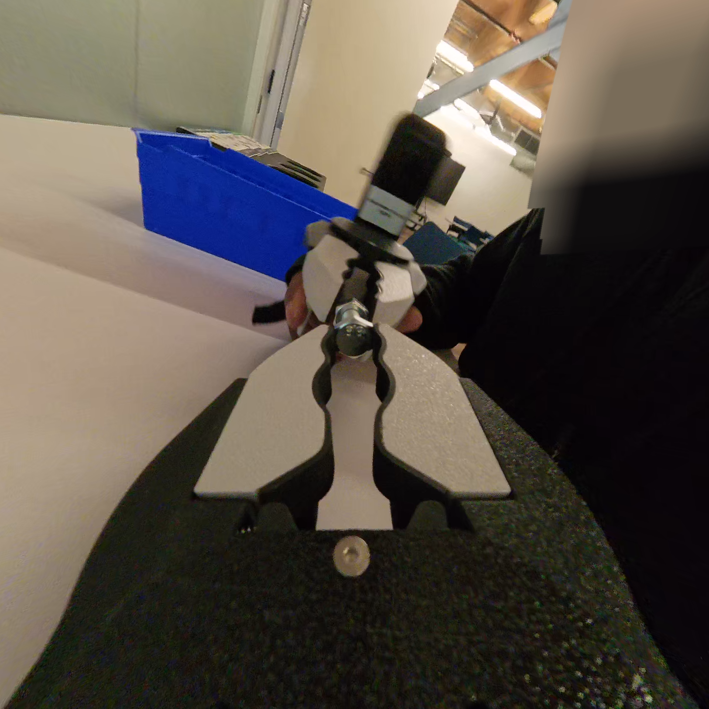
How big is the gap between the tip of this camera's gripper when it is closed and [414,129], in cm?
15.8

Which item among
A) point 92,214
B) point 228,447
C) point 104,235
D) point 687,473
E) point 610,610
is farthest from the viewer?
point 92,214

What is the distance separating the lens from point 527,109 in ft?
14.177

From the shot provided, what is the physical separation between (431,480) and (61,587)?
5.71 inches

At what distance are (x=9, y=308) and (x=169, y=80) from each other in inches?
42.44

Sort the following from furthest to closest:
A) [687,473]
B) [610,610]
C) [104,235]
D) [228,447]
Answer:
[104,235] → [687,473] → [228,447] → [610,610]

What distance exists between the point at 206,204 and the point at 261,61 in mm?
1789

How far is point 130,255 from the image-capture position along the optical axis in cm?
30.5

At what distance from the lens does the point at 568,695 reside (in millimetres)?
37

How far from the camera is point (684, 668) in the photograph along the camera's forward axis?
156 millimetres

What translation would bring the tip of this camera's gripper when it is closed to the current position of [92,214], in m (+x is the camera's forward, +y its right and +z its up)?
(0.196, -0.299, 0.150)

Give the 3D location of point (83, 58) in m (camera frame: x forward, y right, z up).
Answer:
(0.585, -0.533, 0.582)

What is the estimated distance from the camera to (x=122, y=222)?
352 mm

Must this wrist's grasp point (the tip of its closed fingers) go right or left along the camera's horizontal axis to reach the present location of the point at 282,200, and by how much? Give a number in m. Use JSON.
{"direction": "left", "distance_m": 0.083}

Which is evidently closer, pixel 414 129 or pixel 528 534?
pixel 528 534

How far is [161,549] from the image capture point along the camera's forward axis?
5.4 centimetres

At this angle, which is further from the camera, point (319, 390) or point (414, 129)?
point (414, 129)

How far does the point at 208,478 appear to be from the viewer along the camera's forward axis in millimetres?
66

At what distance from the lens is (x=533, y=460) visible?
0.071 m

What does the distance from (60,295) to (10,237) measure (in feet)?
0.307

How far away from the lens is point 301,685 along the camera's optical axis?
3.8cm

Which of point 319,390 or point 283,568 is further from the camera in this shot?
point 319,390

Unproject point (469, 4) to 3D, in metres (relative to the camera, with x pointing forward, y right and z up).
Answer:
(3.873, 1.502, 4.556)

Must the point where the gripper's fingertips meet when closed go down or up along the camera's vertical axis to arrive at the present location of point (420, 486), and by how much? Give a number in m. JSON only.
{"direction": "down", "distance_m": 0.039}

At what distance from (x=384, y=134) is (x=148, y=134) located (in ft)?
8.649

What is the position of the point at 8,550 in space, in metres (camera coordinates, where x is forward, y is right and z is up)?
(0.112, -0.130, -0.074)

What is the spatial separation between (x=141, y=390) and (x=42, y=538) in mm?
87
